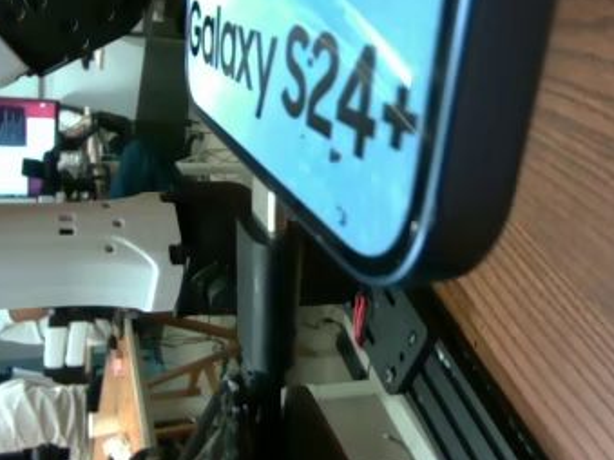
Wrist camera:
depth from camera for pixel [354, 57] approximately 4.9 centimeters
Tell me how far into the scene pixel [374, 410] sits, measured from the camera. approximately 218.2 centimeters
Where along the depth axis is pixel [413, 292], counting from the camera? approximately 39.8 centimeters
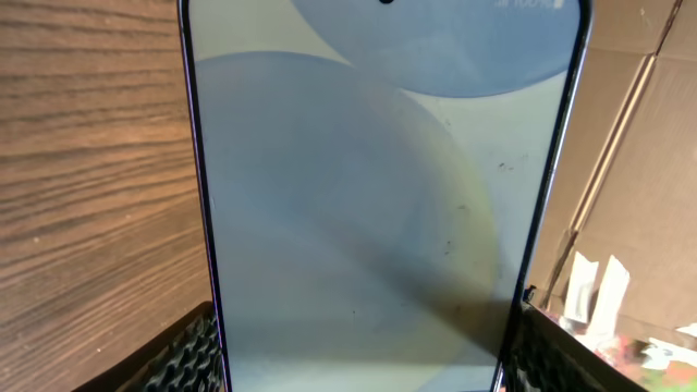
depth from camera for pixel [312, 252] approximately 7.9 centimeters
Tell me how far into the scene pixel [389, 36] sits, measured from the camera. approximately 6.4 centimeters
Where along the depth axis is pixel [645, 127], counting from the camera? approximately 70.3 centimeters
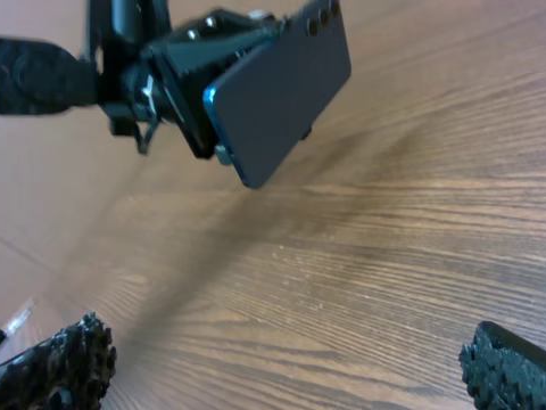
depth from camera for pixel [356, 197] approximately 36.4 centimeters
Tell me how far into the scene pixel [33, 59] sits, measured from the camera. approximately 29.3 centimeters
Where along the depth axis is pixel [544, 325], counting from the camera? approximately 19.3 centimeters
